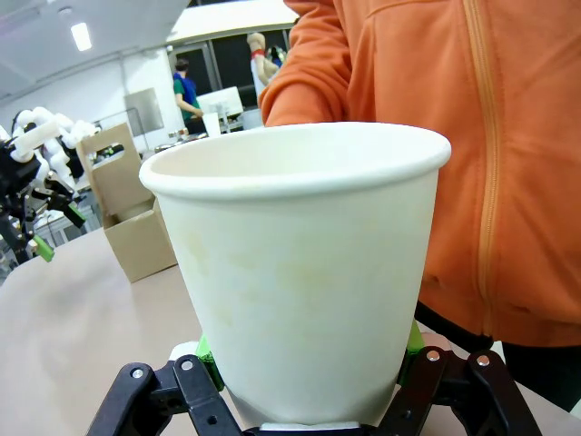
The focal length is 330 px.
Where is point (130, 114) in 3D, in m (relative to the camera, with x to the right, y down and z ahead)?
(-3.022, -2.064, 5.483)

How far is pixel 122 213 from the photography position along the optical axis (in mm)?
512

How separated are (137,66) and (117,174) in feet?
20.32

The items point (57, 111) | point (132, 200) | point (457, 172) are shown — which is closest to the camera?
point (457, 172)

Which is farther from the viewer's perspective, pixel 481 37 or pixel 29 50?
pixel 29 50

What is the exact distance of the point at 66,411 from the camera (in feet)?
0.74

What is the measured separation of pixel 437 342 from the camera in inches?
9.19

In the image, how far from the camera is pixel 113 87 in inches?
203.99

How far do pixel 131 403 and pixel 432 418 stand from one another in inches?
7.31

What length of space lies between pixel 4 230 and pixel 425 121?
0.50 m

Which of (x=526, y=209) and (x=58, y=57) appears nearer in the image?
(x=526, y=209)

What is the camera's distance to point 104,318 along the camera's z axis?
371mm

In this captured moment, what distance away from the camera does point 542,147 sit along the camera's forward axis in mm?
167

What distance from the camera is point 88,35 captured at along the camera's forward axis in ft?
11.31

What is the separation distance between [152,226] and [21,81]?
6017 millimetres

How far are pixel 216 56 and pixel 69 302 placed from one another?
6.54 m

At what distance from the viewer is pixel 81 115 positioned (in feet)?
16.49

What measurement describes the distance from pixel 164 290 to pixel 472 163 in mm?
382

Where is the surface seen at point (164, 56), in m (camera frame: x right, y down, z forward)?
(-2.424, -3.225, 5.470)

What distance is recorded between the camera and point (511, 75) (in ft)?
0.56

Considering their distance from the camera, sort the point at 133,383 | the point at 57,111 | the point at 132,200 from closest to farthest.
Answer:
the point at 133,383 < the point at 132,200 < the point at 57,111

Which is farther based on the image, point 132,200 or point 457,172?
point 132,200

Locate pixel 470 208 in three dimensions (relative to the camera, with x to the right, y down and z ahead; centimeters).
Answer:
(13.6, -1.2, 22.4)
